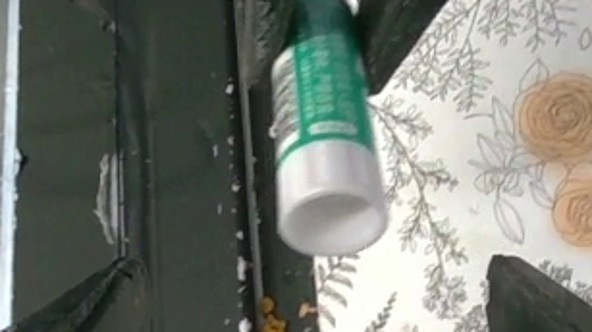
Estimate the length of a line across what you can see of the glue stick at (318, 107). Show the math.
True span ≈ 1.8 cm
Opposite edges: (275, 110), (367, 105)
Apparent span = √((367 - 275)² + (110 - 105)²) = 92 px
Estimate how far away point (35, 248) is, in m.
0.404
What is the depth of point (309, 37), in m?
0.172
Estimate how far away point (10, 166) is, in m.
0.425
